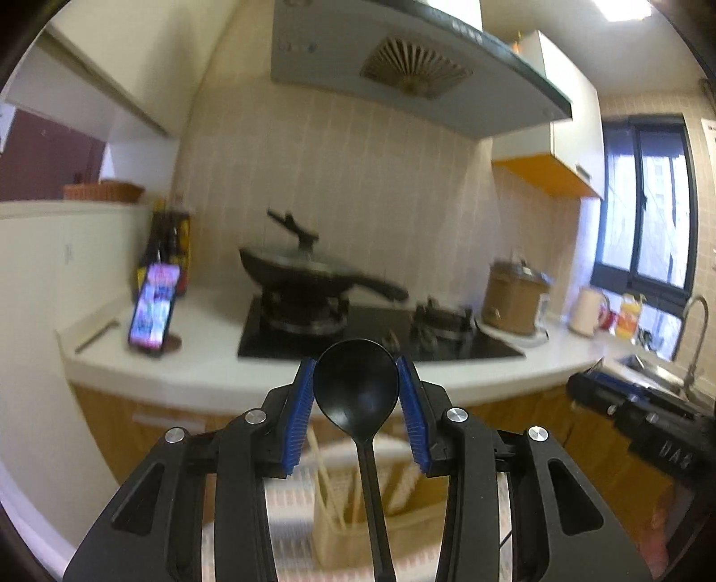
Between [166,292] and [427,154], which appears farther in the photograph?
[427,154]

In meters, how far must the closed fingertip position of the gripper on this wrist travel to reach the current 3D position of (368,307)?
0.759

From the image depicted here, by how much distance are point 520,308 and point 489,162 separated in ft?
2.188

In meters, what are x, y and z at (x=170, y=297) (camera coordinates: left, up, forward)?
(0.318, -0.002, 0.392)

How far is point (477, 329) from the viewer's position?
2.752ft

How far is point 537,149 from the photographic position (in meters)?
0.765

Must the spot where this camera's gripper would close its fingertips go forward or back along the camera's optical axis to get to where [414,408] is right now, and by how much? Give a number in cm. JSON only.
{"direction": "back", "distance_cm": 4.4}

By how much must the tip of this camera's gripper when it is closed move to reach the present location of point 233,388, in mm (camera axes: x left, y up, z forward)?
(178, -98, 223)

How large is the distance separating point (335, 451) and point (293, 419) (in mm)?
395

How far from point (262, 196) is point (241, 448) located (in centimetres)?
89.2

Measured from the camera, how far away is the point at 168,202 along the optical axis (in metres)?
0.604

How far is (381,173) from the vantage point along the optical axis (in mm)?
914

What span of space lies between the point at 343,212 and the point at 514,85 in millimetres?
716

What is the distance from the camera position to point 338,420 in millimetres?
109

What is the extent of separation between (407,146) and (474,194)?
1.176ft

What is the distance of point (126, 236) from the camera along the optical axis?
48.9cm

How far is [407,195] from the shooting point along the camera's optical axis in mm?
963

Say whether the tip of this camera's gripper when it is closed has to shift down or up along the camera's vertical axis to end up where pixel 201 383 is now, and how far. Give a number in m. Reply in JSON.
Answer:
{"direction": "down", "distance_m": 0.091}

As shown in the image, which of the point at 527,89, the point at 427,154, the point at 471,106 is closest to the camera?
the point at 527,89

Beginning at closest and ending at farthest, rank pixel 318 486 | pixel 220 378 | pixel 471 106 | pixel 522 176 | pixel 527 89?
pixel 318 486 → pixel 220 378 → pixel 527 89 → pixel 471 106 → pixel 522 176

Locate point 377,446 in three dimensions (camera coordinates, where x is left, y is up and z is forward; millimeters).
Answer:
(-34, -259, 426)

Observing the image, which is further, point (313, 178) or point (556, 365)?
point (313, 178)

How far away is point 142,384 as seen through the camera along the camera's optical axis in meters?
0.311

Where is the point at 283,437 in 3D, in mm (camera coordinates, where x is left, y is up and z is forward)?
(22, -41, 72)

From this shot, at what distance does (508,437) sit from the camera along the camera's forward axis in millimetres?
71

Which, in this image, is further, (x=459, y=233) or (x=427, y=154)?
(x=459, y=233)

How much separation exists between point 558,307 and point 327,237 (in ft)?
3.975
